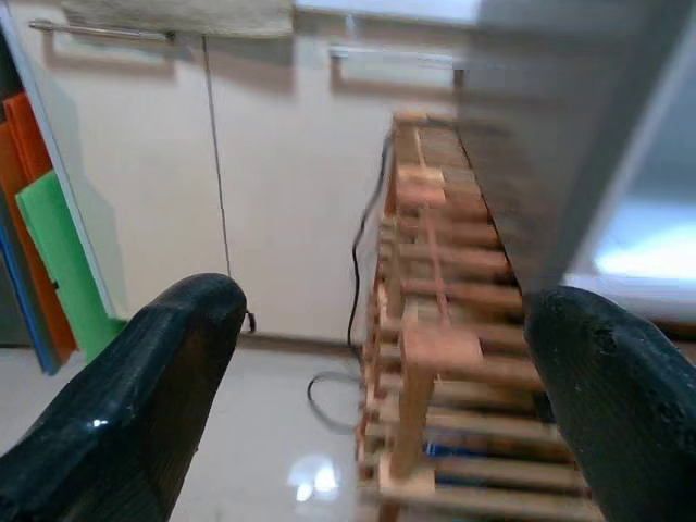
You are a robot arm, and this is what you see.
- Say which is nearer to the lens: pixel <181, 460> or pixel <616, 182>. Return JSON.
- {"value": "pixel <181, 460>"}
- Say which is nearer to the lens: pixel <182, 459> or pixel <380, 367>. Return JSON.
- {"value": "pixel <182, 459>"}
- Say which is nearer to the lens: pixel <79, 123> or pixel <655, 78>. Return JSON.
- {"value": "pixel <655, 78>"}
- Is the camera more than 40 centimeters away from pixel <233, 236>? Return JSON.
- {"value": true}
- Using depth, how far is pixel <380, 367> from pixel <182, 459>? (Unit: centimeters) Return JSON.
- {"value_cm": 56.9}
